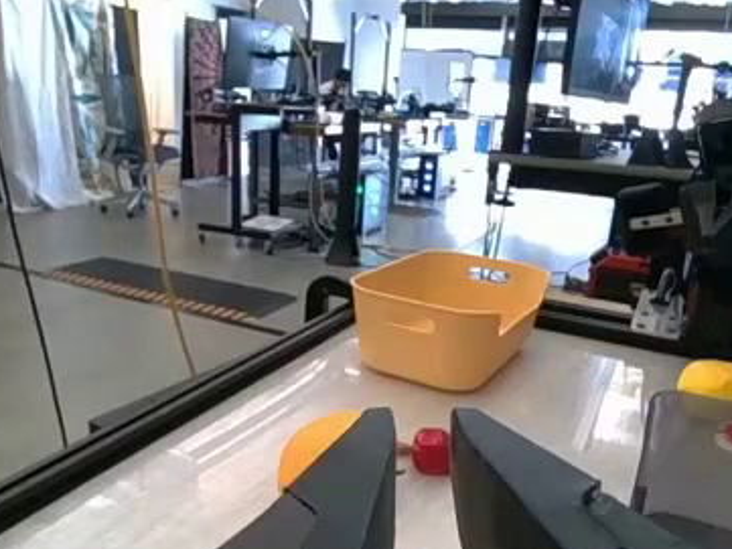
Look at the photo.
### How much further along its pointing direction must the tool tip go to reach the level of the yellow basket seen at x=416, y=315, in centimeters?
Something like 43.2 cm.

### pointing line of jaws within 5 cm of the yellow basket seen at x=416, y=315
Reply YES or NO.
NO

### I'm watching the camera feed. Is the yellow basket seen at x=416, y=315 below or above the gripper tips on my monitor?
In the photo, the yellow basket seen at x=416, y=315 is above the gripper tips.

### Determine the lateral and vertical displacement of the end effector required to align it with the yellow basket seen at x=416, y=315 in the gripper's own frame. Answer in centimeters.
It's 3.1 cm right and 11.8 cm down.

